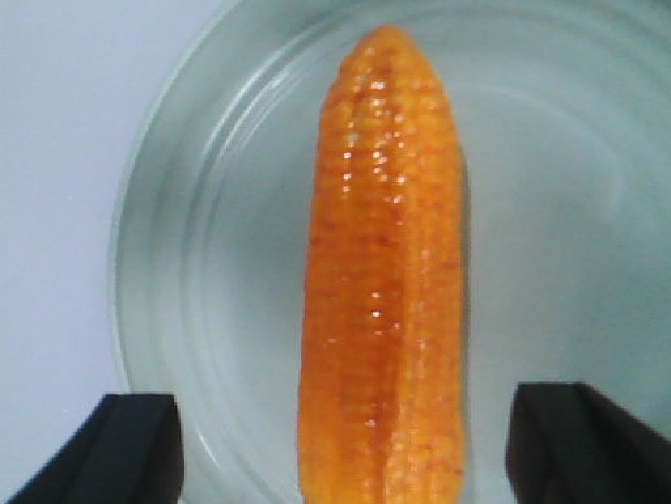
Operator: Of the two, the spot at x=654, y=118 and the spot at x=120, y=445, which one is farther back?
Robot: The spot at x=654, y=118.
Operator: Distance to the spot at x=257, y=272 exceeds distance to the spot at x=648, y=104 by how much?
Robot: Approx. 0.042 metres.
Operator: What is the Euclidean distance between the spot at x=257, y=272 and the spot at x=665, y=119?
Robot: Approx. 0.125 metres.
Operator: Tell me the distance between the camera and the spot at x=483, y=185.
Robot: Approx. 0.186 metres.
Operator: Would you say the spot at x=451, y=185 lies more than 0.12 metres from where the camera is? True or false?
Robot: True.
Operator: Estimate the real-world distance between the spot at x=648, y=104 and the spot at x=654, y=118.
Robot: Approx. 0.004 metres.
